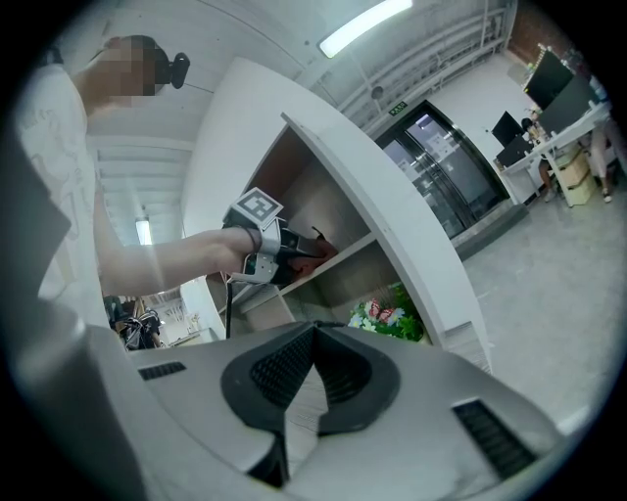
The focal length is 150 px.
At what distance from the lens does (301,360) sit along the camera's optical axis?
0.278 ft

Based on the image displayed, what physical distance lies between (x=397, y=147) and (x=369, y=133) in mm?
587

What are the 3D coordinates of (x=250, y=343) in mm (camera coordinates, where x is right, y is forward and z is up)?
(-35, 69, -53)

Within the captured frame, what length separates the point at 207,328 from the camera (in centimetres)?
166.4

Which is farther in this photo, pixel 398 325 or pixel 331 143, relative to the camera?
pixel 331 143

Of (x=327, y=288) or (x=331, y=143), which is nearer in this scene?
(x=331, y=143)

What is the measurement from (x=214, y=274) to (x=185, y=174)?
1.708 meters

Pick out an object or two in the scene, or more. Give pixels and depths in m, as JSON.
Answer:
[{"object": "cloth", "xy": [304, 264], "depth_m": 0.270}]

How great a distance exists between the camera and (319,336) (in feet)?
0.309

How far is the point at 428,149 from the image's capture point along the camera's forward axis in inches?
77.06

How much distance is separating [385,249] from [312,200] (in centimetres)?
27.2

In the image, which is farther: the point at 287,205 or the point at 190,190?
the point at 190,190

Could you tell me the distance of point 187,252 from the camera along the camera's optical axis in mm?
162

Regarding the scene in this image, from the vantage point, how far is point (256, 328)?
72.2 cm

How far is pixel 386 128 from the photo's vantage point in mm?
2029

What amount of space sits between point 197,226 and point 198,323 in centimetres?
153.9

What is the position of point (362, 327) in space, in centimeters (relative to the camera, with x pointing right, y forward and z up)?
(8.2, 22.2, -13.3)

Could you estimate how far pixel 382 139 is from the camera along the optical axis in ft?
7.522
